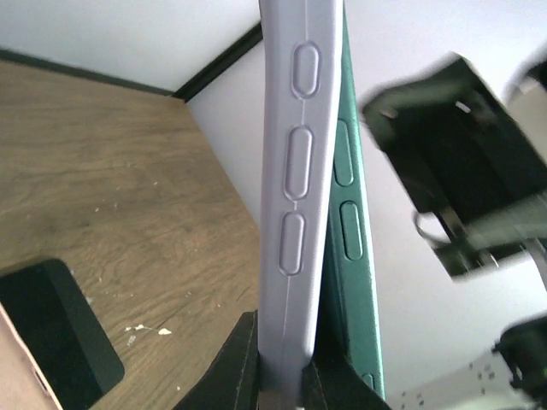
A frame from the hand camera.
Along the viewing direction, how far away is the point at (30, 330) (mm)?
roughly 300 millimetres
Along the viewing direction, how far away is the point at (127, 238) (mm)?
roughly 459 millimetres
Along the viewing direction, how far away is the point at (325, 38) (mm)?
roughly 53 millimetres
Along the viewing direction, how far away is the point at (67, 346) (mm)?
roughly 318 millimetres
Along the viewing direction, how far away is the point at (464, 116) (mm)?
roughly 191 millimetres
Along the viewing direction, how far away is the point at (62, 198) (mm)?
roughly 404 millimetres
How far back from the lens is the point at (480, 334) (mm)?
roughly 759 millimetres
